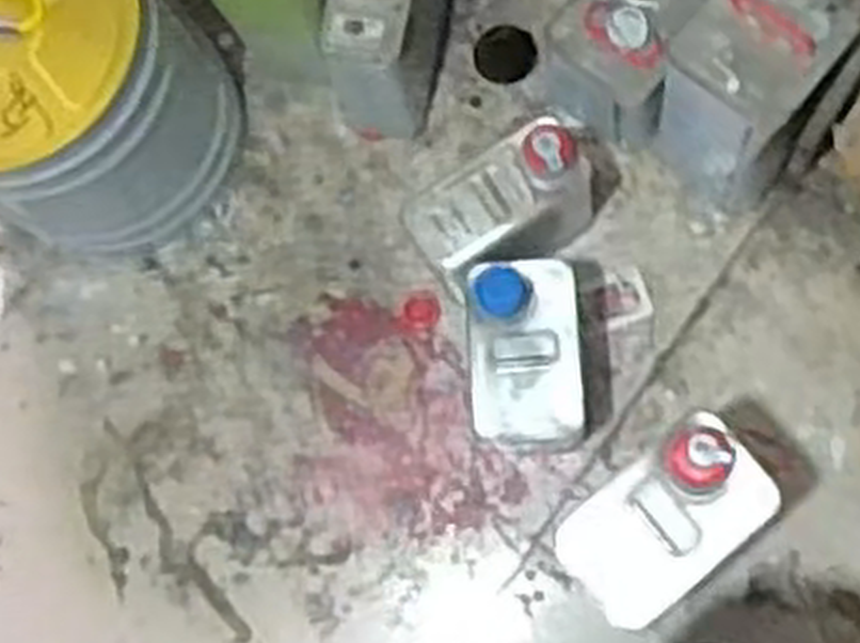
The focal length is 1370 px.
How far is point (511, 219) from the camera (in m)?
1.30
